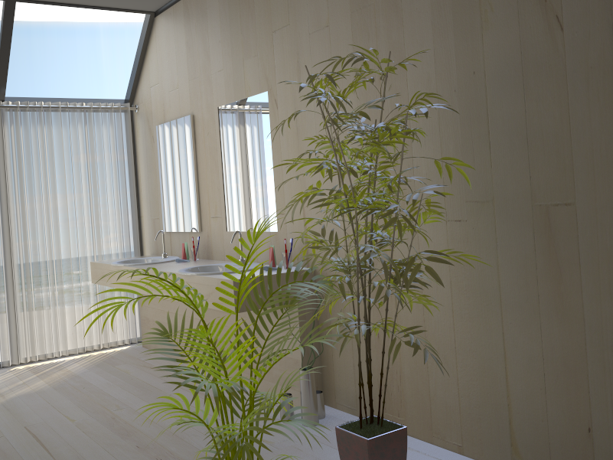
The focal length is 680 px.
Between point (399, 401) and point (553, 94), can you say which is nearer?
point (553, 94)

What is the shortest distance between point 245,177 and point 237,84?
0.61m

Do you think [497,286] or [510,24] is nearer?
[510,24]

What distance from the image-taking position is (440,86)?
297cm

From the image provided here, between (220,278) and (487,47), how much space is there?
5.99 ft

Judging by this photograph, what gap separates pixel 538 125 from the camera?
8.51 ft

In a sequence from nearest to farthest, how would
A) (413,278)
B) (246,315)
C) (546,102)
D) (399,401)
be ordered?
(413,278) < (546,102) < (399,401) < (246,315)

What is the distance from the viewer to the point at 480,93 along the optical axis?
110 inches

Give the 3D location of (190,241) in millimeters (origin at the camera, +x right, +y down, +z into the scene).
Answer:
(-884, 87, 5151)

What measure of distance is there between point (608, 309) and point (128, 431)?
247cm

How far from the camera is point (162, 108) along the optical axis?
539cm

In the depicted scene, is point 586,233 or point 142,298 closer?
point 586,233

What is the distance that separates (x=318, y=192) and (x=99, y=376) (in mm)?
2985

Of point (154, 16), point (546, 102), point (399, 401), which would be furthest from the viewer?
point (154, 16)

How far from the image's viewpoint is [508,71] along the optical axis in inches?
105

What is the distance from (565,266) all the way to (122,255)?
406cm

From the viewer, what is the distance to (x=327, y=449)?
322 cm

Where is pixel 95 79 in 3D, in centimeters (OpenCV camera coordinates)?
(-484, -345, 1519)

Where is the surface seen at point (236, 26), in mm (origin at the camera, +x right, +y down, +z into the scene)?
(-458, -1326, 4341)

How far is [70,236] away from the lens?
5.52m

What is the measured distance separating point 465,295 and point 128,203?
365 cm

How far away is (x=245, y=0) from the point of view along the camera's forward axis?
422cm

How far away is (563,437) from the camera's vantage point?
8.66 feet
